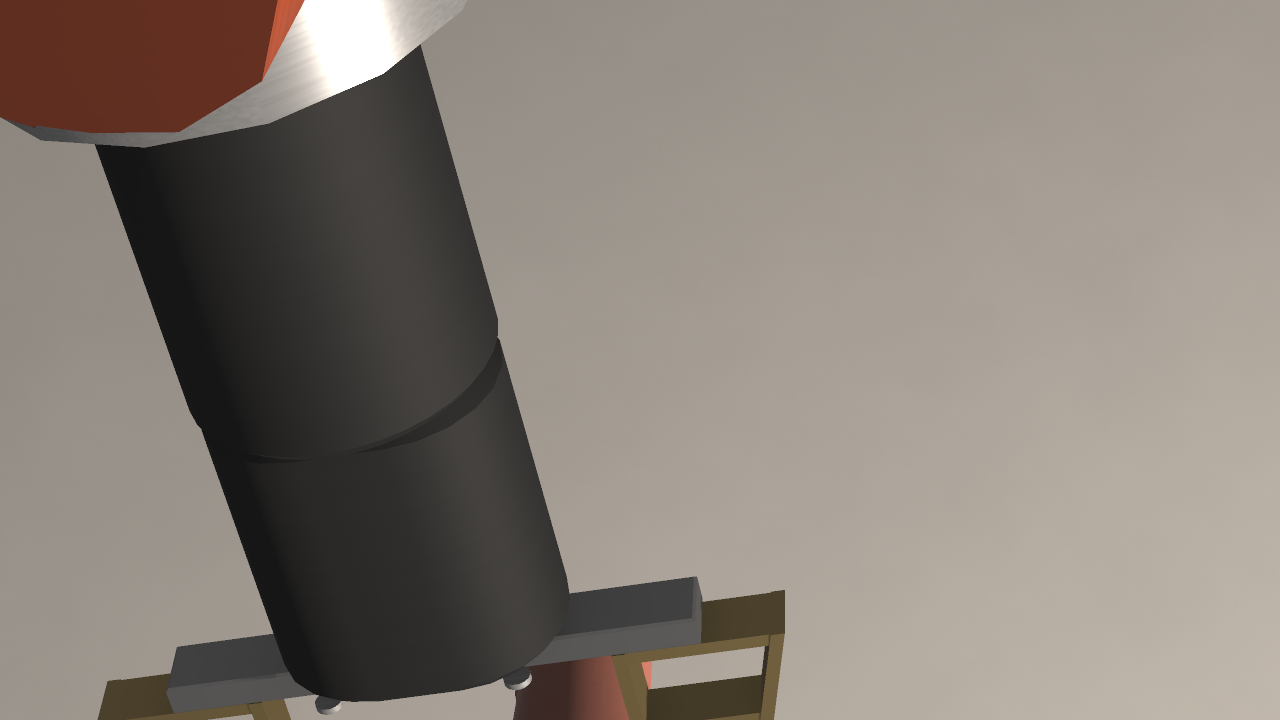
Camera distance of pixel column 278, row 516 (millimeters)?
544 mm
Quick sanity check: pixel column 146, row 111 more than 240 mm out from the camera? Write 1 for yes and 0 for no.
1
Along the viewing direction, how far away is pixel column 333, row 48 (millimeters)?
473 mm
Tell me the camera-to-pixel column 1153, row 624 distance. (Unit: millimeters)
1105 mm
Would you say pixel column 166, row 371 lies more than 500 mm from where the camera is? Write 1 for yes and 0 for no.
1
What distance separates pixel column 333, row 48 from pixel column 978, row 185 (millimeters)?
747 mm
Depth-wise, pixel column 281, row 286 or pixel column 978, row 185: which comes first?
Pixel column 281, row 286
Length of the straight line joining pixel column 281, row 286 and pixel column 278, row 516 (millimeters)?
53 mm
